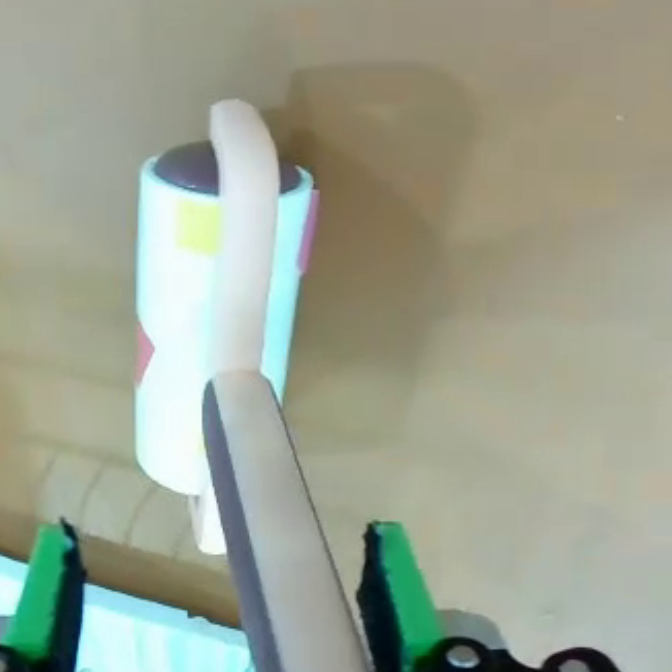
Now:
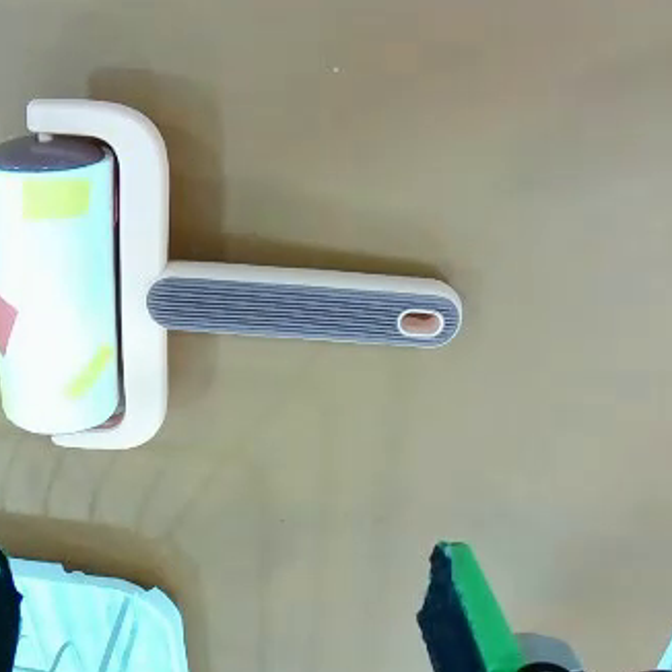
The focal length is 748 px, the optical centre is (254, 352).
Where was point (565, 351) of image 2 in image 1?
out of view
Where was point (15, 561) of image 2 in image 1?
[132, 598]
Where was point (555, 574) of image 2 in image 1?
out of view
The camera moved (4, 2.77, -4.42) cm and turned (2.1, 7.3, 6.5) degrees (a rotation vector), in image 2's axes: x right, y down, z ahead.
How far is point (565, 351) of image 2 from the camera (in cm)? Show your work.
Same point in image 1: out of view, so can't triangulate
Depth ≈ 27.5 cm
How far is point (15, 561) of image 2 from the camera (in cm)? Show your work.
Same point in image 1: (132, 598)
Lens distortion: too large to triangulate
Depth ≈ 37.2 cm
